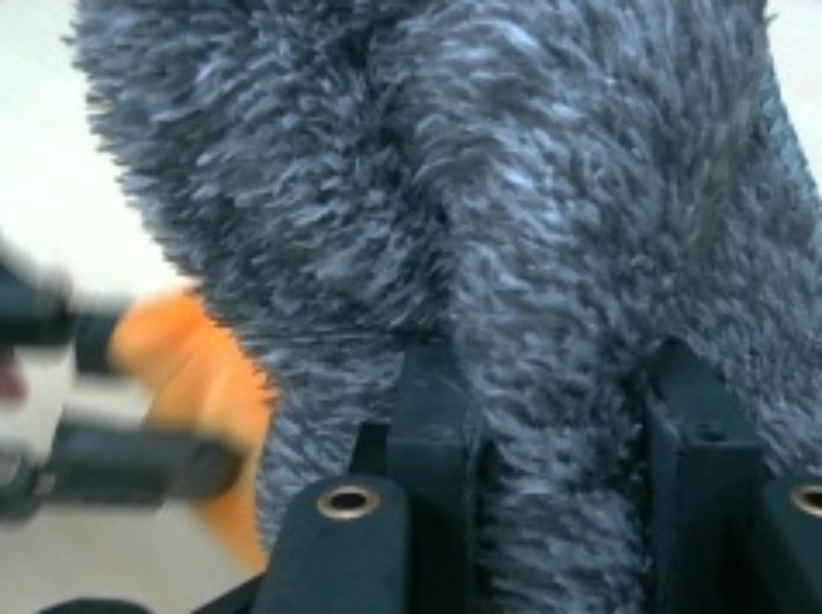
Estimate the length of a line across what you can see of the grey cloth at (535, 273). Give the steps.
Actual span: about 7.6 cm
Opposite edges: (276, 382), (801, 162)
Apparent span = sqrt((801 - 276)^2 + (382 - 162)^2) = 569 px
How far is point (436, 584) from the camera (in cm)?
7.6
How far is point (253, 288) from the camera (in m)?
0.09
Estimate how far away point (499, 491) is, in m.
0.08
